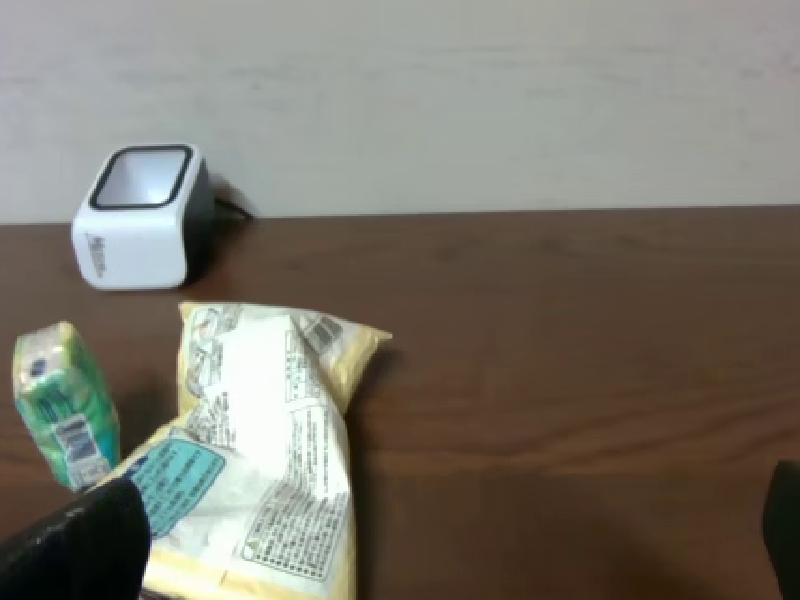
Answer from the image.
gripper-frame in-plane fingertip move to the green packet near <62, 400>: Left by 18.0 centimetres / down by 8.8 centimetres.
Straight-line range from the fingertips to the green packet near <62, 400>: 26.2 centimetres.
